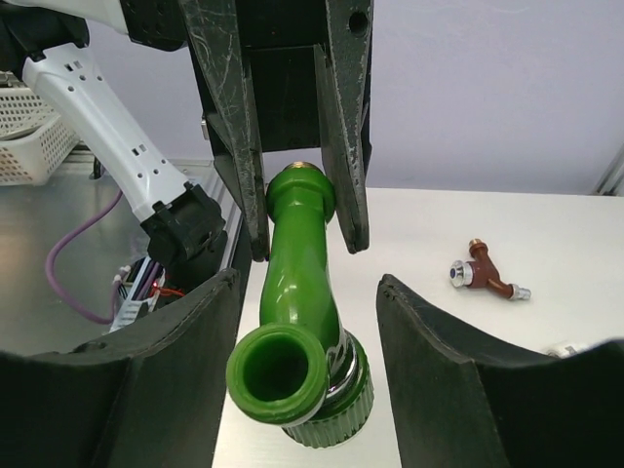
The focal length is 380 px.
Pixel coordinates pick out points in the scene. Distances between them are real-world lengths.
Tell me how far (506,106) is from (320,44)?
0.65 metres

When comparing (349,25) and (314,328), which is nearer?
(314,328)

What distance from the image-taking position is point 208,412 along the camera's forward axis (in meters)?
0.11

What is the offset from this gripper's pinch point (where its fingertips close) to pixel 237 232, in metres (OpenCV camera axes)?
(-0.123, -0.020, 0.482)

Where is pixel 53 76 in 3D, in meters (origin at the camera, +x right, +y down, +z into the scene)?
(-0.261, -0.157, 0.378)

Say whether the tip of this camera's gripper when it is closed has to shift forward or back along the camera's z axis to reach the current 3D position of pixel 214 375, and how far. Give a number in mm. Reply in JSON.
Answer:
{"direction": "back", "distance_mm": 36}

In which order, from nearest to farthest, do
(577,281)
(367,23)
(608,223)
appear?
1. (367,23)
2. (577,281)
3. (608,223)

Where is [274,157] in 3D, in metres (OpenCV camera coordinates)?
(-0.078, -0.152, 0.765)

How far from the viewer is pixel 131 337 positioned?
0.08 m

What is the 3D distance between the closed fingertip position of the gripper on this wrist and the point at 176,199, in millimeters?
339

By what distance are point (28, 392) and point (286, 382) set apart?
0.05m

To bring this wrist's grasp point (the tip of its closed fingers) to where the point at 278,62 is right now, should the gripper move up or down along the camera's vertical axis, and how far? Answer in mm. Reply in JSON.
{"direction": "up", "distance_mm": 88}

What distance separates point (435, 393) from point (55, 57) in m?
0.46

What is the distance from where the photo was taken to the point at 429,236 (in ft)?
2.06

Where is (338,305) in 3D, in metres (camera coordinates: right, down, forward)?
(0.035, 0.098, 0.522)

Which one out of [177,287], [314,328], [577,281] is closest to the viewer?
[314,328]

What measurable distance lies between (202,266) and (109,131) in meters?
0.20

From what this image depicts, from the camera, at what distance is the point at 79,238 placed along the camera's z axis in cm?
61.3

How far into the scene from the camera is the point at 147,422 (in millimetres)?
69

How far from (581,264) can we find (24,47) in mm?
761

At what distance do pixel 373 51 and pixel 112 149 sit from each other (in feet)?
1.42

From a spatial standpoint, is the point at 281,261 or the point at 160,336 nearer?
the point at 160,336

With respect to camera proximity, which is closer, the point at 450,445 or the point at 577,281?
the point at 450,445

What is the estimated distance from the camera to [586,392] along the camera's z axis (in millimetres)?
38

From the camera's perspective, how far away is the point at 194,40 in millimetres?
128

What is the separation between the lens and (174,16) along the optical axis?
9.29 inches

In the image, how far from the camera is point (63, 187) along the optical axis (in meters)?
0.71
